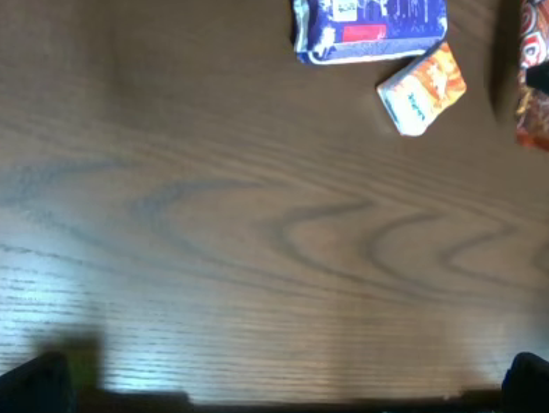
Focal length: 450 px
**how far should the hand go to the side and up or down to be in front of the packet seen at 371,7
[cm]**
6.6 to the right, then 6.4 up

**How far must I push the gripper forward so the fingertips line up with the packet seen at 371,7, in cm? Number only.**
31.2

